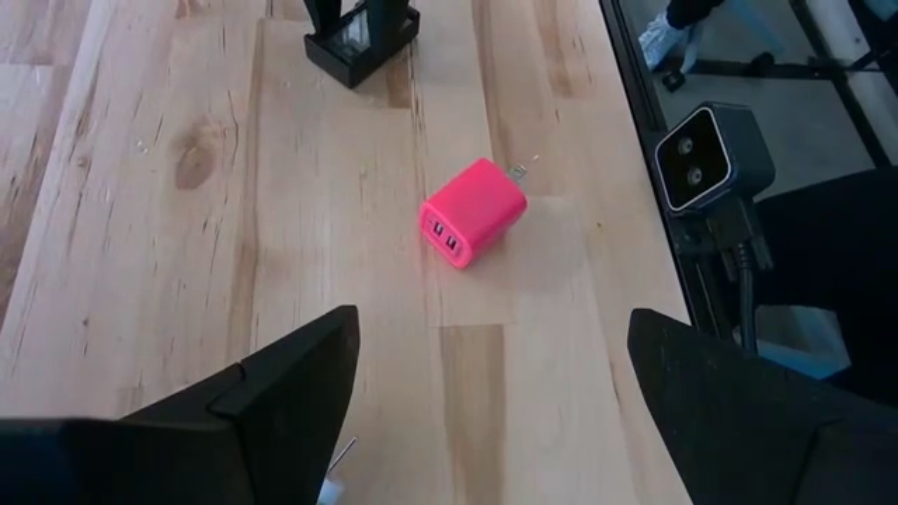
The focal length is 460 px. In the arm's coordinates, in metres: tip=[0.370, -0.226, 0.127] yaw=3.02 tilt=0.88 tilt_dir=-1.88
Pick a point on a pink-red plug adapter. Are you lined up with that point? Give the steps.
Pink-red plug adapter: at (466, 216)
Going straight down, the gripper lands at: (424, 415)
Error right in the image ~ 0.011 m
Error up in the image ~ 0.078 m
Image right, in the arm's axes = (cos(yaw), sin(yaw)) = (cos(3.02), sin(3.02)) = (-0.993, 0.121)
Image up, in the arm's axes = (-sin(yaw), cos(yaw)) = (-0.121, -0.993)
Move = error right * image right + error up * image up = 0.011 * (-0.993, 0.121) + 0.078 * (-0.121, -0.993) = (-0.020, -0.076) m
Goal = tip + move = (0.370, -0.226) + (-0.020, -0.076) = (0.350, -0.302) m
Length of the move = sqrt((-0.020)**2 + (-0.076)**2) = 0.079 m
Lined up (within 0.02 m)? 0.079 >= 0.02, so no
